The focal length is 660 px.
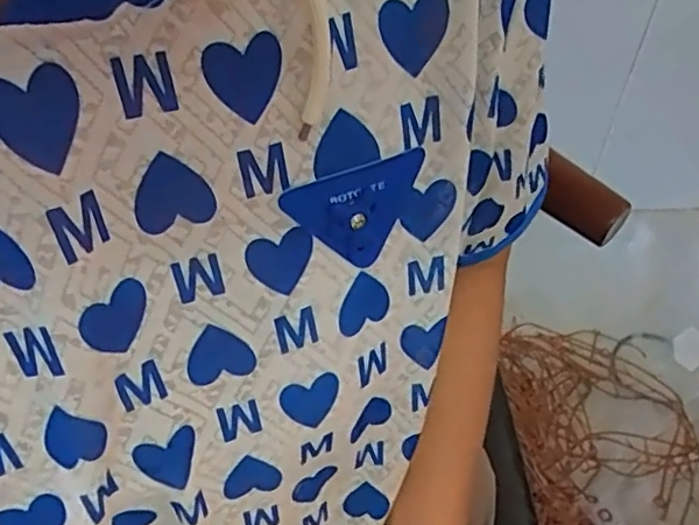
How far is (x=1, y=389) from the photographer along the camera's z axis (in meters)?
0.23

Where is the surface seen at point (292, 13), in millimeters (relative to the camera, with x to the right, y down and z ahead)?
(-18, -79, 209)

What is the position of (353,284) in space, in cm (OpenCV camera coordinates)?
(0.2, 0.9, 27.1)

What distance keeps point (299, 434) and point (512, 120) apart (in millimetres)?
168

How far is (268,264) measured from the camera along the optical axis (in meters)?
0.25

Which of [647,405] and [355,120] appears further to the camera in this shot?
[647,405]

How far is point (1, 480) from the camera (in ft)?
0.79

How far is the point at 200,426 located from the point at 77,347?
0.07 m

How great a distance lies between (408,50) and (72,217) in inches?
5.00

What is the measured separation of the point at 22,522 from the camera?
25.5 cm

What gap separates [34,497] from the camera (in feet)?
0.82

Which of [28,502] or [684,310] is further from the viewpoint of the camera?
[684,310]

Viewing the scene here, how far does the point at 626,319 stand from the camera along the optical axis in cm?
119.1

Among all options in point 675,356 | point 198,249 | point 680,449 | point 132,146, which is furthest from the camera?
point 675,356

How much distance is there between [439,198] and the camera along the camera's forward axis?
27.1 centimetres

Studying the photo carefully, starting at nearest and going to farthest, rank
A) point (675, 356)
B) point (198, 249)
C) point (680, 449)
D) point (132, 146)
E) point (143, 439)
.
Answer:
point (132, 146), point (198, 249), point (143, 439), point (680, 449), point (675, 356)

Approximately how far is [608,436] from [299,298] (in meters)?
0.94

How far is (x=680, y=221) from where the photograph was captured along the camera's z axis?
1336 millimetres

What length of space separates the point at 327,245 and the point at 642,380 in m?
1.02

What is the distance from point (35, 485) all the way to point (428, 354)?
174 millimetres

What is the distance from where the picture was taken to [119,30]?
0.609ft

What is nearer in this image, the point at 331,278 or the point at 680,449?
the point at 331,278

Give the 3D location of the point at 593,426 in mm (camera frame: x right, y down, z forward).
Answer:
(394, 264, 1065)
